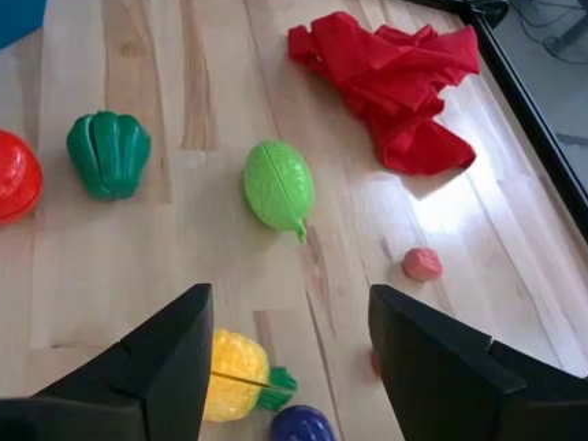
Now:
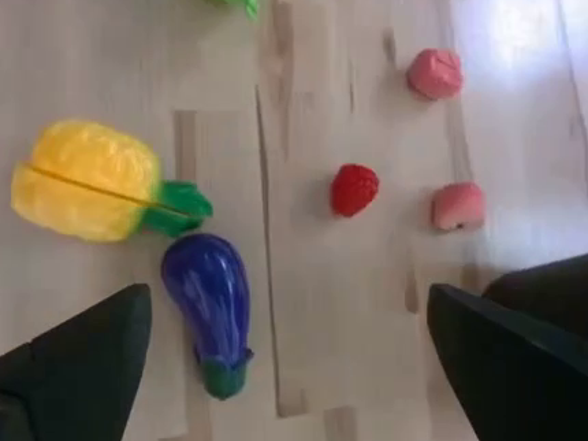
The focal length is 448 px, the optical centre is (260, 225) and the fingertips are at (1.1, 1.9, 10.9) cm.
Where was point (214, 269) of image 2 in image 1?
[313, 431]
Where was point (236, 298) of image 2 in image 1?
out of view
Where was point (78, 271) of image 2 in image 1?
out of view
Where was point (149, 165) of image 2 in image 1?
[261, 356]
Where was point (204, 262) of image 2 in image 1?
[304, 426]
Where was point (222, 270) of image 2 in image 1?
[320, 431]
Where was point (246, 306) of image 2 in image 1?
out of view
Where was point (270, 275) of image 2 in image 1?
[341, 433]
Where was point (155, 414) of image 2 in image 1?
out of view
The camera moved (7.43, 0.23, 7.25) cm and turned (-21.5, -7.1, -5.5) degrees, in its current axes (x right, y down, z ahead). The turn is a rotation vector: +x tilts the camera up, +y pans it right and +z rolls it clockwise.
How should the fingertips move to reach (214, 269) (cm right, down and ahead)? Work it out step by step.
In image 1: (313, 431)
Lens distortion: small
Without the rotation = (313, 431) rotated by (21.5, 7.1, 5.5) degrees = (352, 258)
Parallax in x = 352 − 214 = 138 px
Pixels from centre = 352 − 260 = 92 px
Depth = (focal length × move right − pixels from centre × move ahead) ÷ parallax = (448 × 7.43 − 92 × 7.25) ÷ 138 = (3328.64 − 667) ÷ 138 = 2661.64 ÷ 138 = 19.3 cm
Right of the camera = (x − centre x) × depth ÷ focal length = (214 − 260) × 19.3 ÷ 448 = -2.0 cm
Down from the camera = (y − centre y) × depth ÷ focal length = (269 − 225) × 19.3 ÷ 448 = 1.9 cm
From the fingertips = (right, down, depth) − fingertips = (-2.0, 1.9, 19.3) − (1.1, 1.9, 10.9) = (-3.1, 0.0, 8.4) cm
Would the fingertips close on that exact spot? no
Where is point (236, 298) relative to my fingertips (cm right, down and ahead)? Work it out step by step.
In image 1: out of view, so can't triangulate
Estimated depth ≈ 19.4 cm
Right of the camera = (x − centre x) × depth ÷ focal length = (236 − 260) × 19.4 ÷ 448 = -1.0 cm
Down from the camera = (y − centre y) × depth ÷ focal length = (298 − 225) × 19.4 ÷ 448 = 3.2 cm
From the fingertips = (right, down, depth) − fingertips = (-1.0, 3.2, 19.4) − (1.1, 1.9, 10.9) = (-2.1, 1.3, 8.5) cm
Would the fingertips close on that exact spot? no
